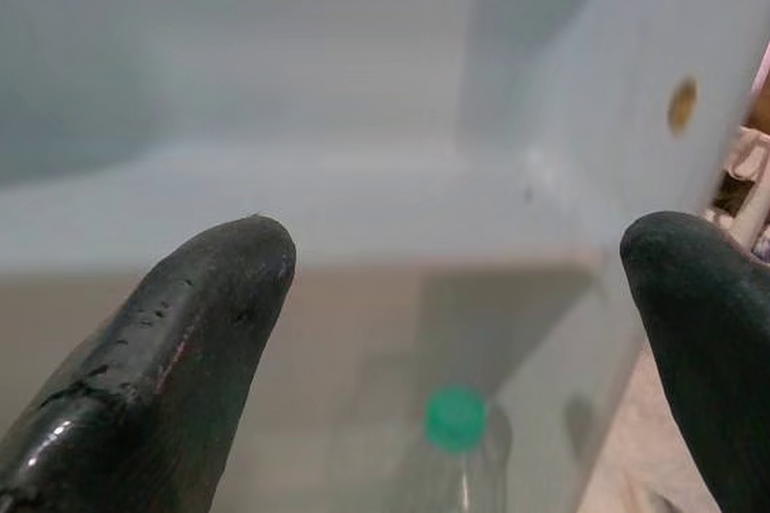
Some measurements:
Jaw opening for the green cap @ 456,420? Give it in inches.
The green cap @ 456,420 has a width of 1.2 inches.

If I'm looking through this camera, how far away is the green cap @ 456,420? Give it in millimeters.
The estimated depth of the green cap @ 456,420 from the camera is 267 millimeters.

